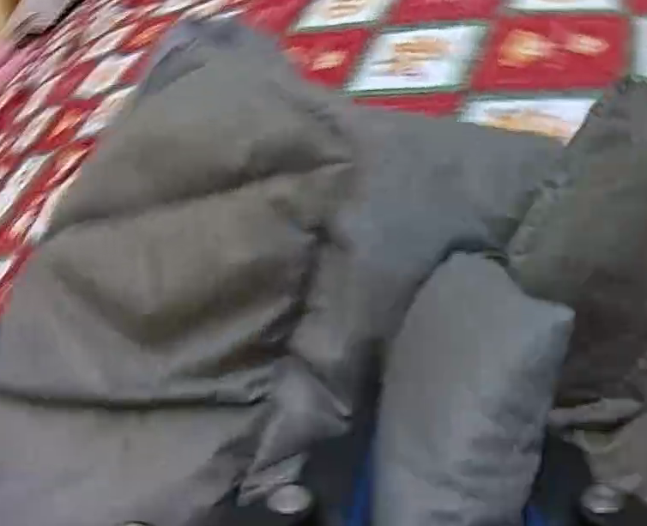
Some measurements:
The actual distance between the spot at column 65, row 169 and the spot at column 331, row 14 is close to 12 inches.
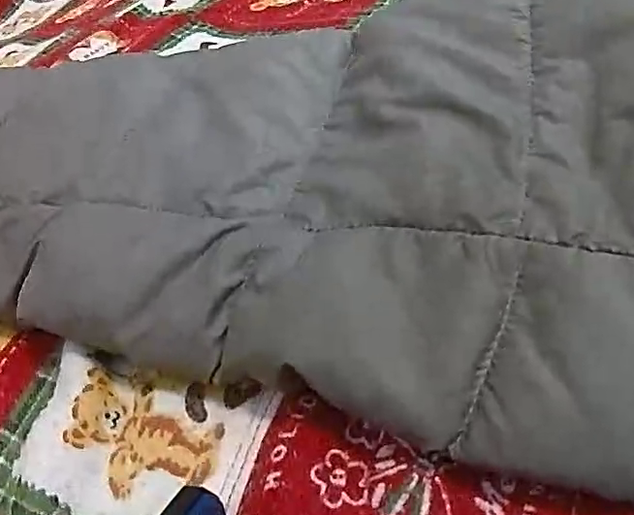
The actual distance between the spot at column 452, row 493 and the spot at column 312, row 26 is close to 9 inches.
